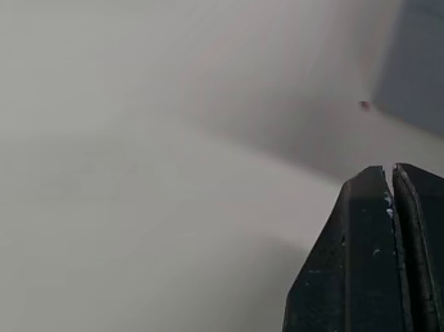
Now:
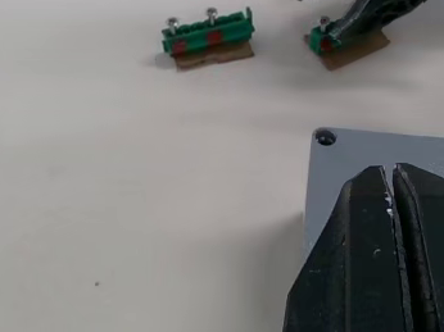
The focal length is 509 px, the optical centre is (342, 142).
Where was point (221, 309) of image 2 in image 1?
[365, 40]
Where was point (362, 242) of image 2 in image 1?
on the gripper
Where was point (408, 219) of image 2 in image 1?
on the gripper
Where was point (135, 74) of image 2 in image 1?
out of view
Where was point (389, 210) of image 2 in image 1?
on the gripper
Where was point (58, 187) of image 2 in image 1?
out of view
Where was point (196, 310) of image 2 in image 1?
[337, 34]
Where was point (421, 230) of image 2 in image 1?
on the gripper
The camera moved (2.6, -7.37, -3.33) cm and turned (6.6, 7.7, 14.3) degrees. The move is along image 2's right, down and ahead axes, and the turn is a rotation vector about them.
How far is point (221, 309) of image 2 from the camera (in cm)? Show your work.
Same point in image 1: (365, 40)
Lens distortion: small
Without the rotation = (365, 40) rotated by (-6.6, -7.7, -14.3) degrees = (279, 105)
Parallax in y = 105 − 309 = -204 px
Pixels from centre = 105 − 142 = -37 px
Depth = (focal length × move down − pixels from centre × move ahead) ÷ parallax = (509 × (-7.37) − (-37) × (-3.33)) ÷ (-204) = (-3751.33 − 123.21) ÷ (-204) = -3874.54 ÷ (-204) = 19.0 cm
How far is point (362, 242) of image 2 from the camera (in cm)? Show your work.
Same point in image 1: it moves with the camera, so can't triangulate
Depth by eye ≈ 6.9 cm
